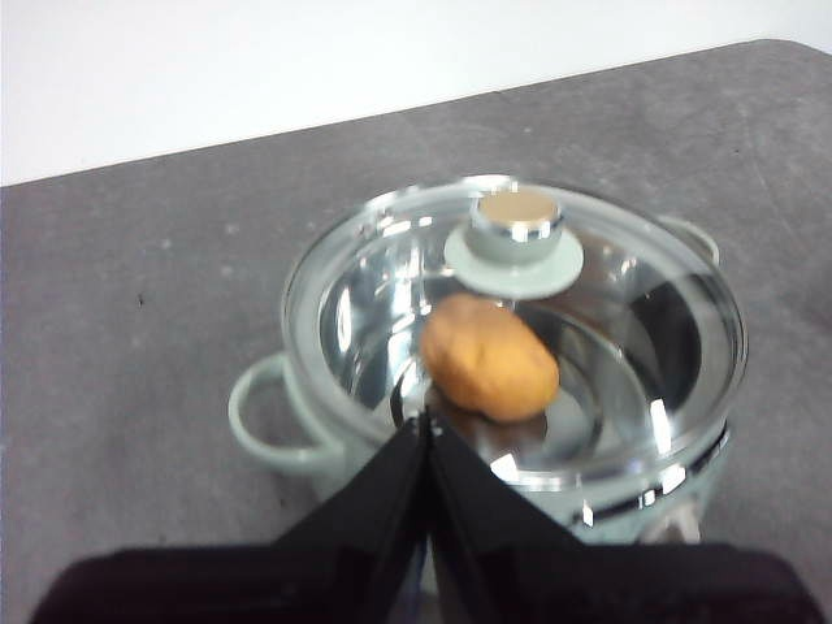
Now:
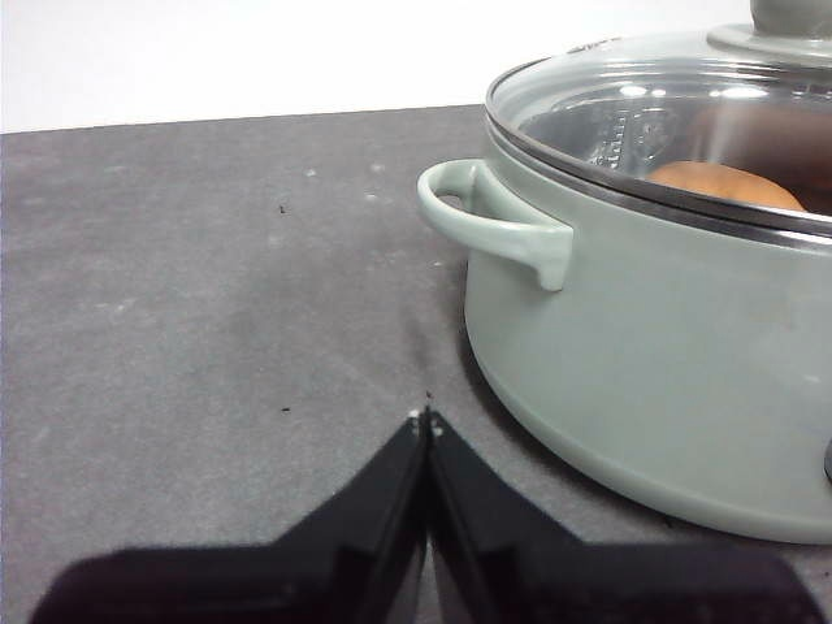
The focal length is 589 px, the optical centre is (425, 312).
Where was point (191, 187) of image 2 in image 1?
[49, 279]
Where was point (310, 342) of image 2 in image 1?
[178, 462]
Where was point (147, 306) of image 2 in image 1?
[26, 443]
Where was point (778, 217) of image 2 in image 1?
hidden
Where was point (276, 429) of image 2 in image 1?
hidden
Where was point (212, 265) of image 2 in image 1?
[81, 382]
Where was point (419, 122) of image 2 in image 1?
[270, 159]
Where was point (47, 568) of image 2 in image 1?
out of view
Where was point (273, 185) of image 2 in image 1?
[131, 265]
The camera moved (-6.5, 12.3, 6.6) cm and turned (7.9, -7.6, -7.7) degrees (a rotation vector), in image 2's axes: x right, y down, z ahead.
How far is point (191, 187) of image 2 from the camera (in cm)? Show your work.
In image 1: (49, 279)
Lens distortion: small
With the camera's turn undone = (49, 279) rotated by (-7.9, 7.6, 7.7) degrees = (154, 318)
Disparity in y = 318 - 187 = 131 px
Pixels from centre = 318 - 312 = 6 px
Depth = (focal length * move down - pixels from centre * move ahead) / disparity = (589 * 12.3 - 6 * 6.6) / 131 = (7244.7 - 39.6) / 131 = 7205.1 / 131 = 55.0 cm
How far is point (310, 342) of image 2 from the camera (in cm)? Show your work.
In image 1: (178, 462)
Lens distortion: small
With the camera's turn undone = (178, 462) rotated by (-7.9, 7.6, 7.7) degrees = (235, 513)
Disparity in y = 513 - 342 = 171 px
Pixels from centre = 513 - 312 = 201 px
Depth = (focal length * move down - pixels from centre * move ahead) / disparity = (589 * 12.3 - 201 * 6.6) / 171 = (7244.7 - 1326.6) / 171 = 5918.1 / 171 = 34.6 cm
